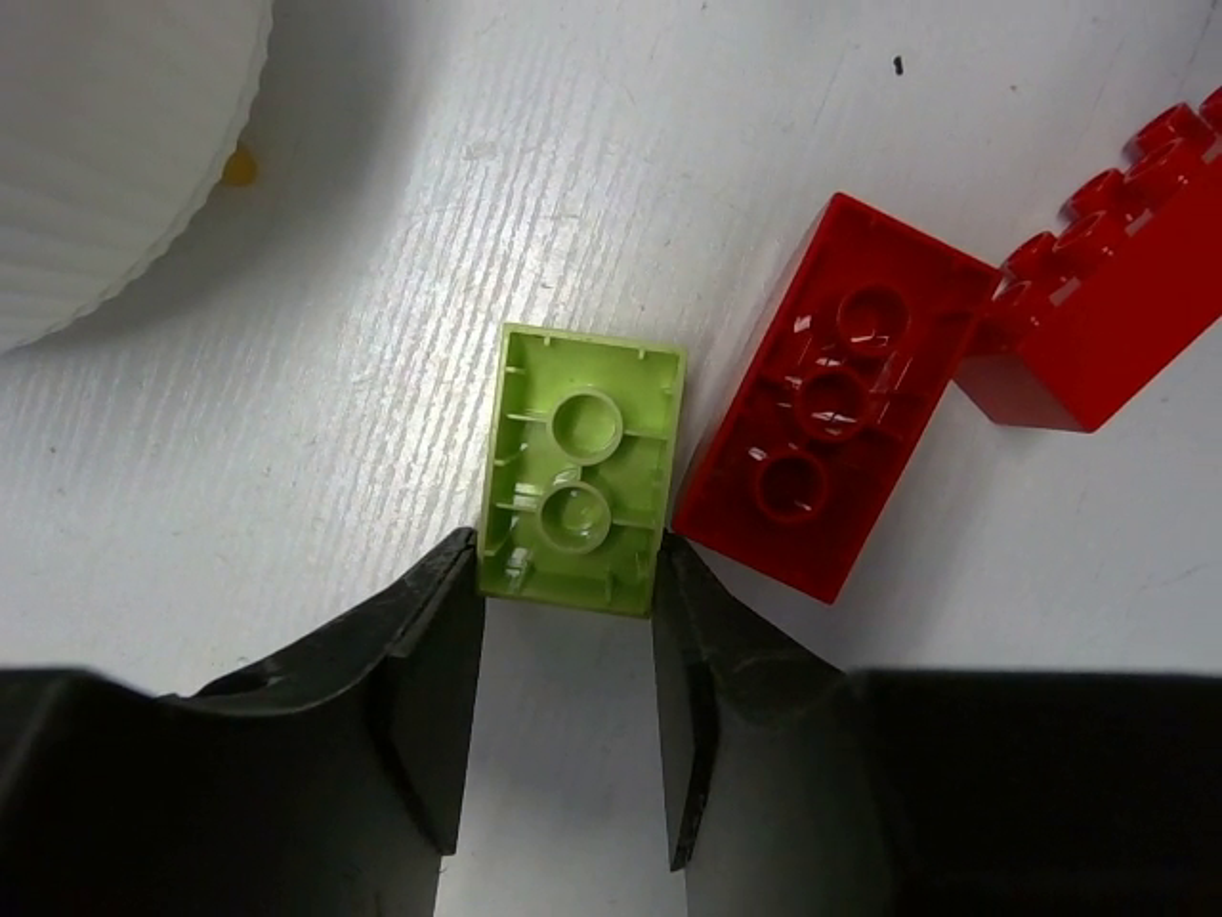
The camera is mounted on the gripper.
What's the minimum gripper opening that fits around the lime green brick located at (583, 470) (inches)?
1.2 in.
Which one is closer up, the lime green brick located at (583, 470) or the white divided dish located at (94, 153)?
The white divided dish.
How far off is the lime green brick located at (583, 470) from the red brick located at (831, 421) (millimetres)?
44 mm.
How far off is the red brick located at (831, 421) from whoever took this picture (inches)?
5.1 in.
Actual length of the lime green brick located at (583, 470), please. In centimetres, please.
4.7 cm.
